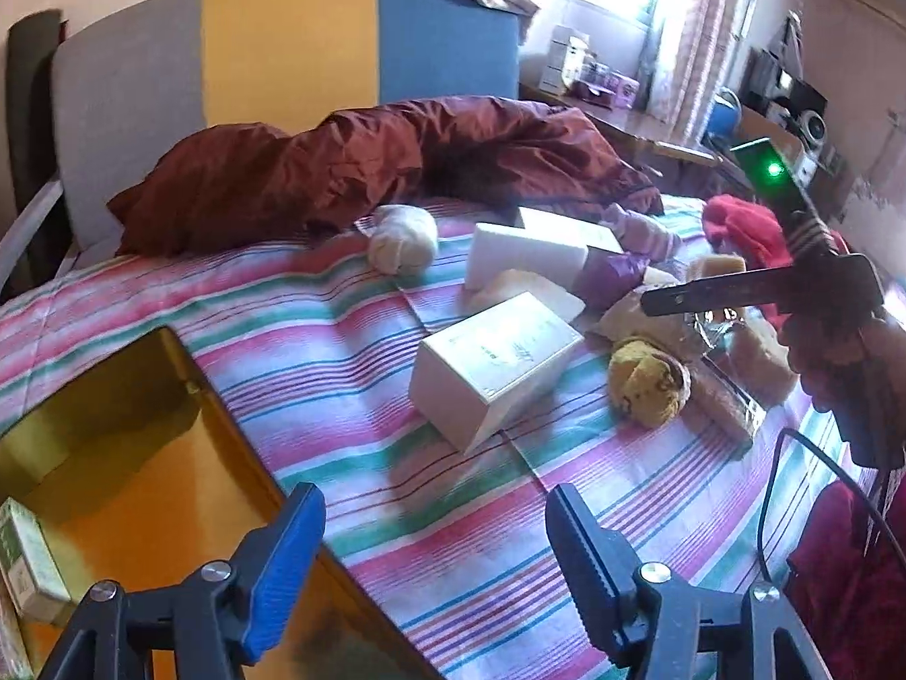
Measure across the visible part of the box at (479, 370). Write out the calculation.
Actual span ≈ 10.1 cm
Endpoints: (426, 418), (548, 309)
Apparent span = sqrt((548 - 426)^2 + (418 - 309)^2) = 164 px
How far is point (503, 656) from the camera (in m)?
0.17
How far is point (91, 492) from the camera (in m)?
0.19
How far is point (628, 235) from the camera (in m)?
0.42
